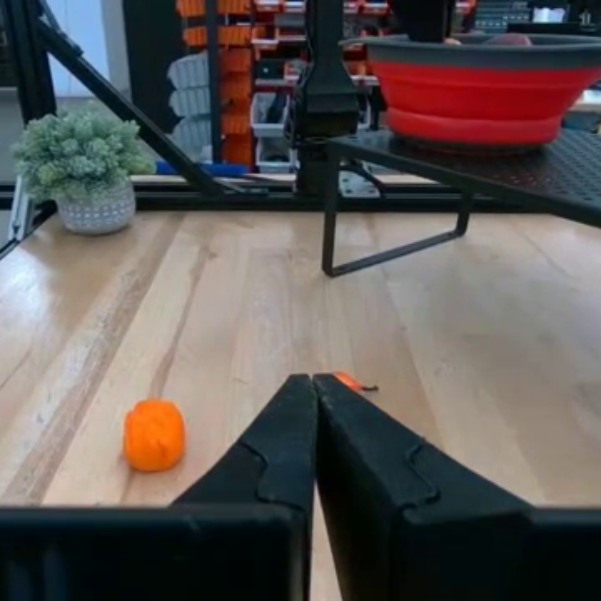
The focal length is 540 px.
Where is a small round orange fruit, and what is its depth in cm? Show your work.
Position in the image: (156, 436)
Opposite edges: (154, 399), (154, 471)
Size in the image = 471 - 399 = 72 px
True size ≈ 4.1 cm
Depth = focal length × true size / size in the image = 540 × 4.1 / 72 = 30.8 cm
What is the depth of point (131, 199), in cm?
66.1
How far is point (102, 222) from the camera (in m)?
0.641
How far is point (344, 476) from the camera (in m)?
0.078
